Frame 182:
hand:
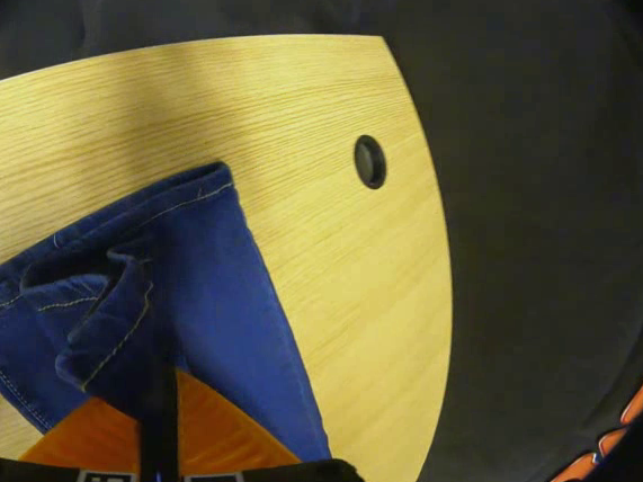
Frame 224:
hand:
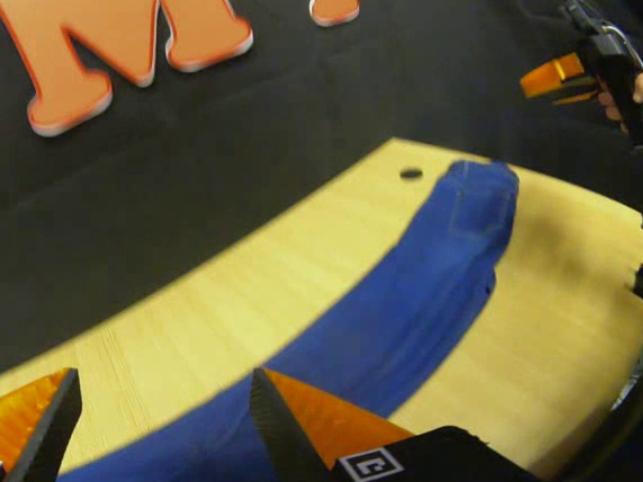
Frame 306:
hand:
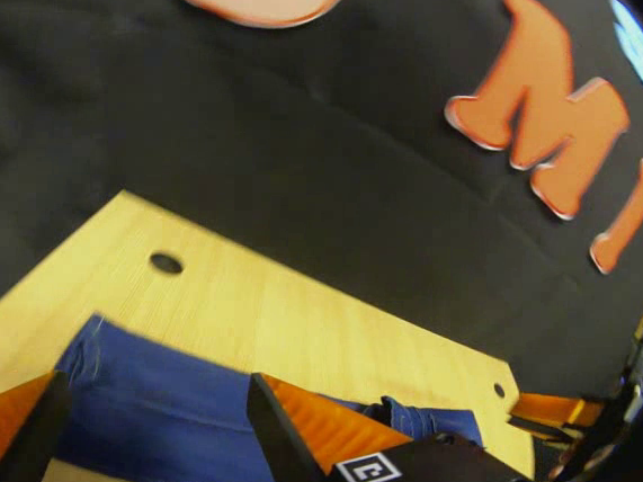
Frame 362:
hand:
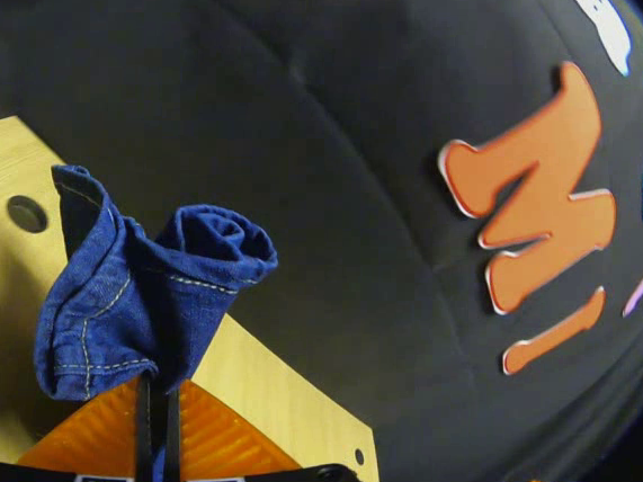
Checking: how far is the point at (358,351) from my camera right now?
27.3 inches

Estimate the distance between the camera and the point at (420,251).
21.6 inches

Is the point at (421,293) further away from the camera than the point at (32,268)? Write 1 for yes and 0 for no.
1

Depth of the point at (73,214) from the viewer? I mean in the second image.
16.2 inches

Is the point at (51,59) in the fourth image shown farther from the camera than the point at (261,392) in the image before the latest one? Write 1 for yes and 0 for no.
1

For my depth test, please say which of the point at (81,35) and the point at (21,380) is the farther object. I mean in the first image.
the point at (81,35)

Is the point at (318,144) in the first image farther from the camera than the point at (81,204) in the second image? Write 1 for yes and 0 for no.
0

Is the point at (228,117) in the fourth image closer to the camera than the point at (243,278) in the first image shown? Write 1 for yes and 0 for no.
0

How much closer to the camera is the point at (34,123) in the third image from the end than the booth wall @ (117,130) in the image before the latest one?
6.6 inches

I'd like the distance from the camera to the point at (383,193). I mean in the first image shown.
16.3 inches

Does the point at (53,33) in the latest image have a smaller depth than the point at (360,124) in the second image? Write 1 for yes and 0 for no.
1

